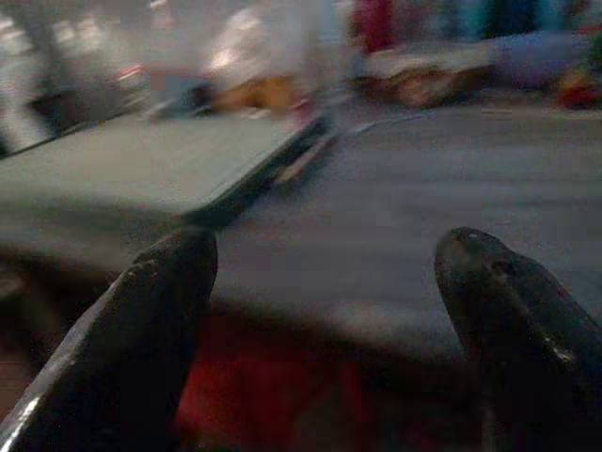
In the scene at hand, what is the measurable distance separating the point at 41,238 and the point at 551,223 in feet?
1.359

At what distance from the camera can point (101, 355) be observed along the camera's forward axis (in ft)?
0.186

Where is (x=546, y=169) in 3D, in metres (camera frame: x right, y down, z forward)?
(0.199, -0.046, 0.314)

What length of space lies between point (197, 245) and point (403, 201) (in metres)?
0.238

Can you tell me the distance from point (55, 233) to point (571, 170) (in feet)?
1.472

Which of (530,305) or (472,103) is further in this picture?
(472,103)

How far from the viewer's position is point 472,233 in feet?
0.316

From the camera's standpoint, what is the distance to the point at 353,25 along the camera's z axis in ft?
1.947

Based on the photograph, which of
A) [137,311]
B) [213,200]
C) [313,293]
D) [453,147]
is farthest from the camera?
[453,147]

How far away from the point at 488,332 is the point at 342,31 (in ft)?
1.998

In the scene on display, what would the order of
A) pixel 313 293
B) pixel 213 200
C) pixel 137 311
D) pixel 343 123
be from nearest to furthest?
1. pixel 137 311
2. pixel 313 293
3. pixel 213 200
4. pixel 343 123

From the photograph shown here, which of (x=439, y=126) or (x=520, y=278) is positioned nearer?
(x=520, y=278)

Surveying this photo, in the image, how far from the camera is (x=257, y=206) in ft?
1.073

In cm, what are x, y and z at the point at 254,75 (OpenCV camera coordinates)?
(-7.1, -21.3, 54.5)

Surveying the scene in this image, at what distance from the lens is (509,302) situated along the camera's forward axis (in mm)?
69

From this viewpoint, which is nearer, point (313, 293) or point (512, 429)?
point (512, 429)

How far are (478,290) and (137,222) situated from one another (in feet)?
1.009

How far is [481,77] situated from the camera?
0.516 m

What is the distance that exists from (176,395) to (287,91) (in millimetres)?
529

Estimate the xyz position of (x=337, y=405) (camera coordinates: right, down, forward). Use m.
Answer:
(0.071, 0.391, 0.835)

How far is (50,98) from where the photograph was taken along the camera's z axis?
84.3 centimetres

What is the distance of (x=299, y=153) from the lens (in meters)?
0.398

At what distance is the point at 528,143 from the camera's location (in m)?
0.365
